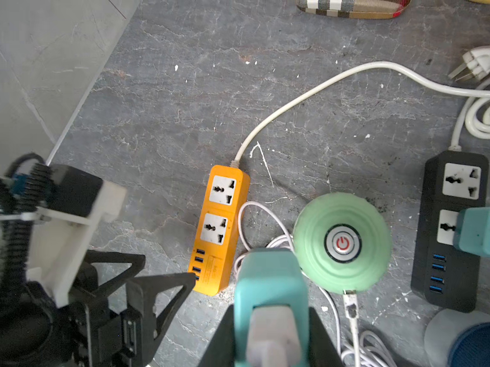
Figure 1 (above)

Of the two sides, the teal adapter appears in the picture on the right.
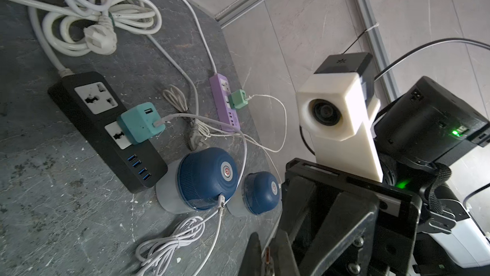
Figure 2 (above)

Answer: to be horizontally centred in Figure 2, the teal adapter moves right.
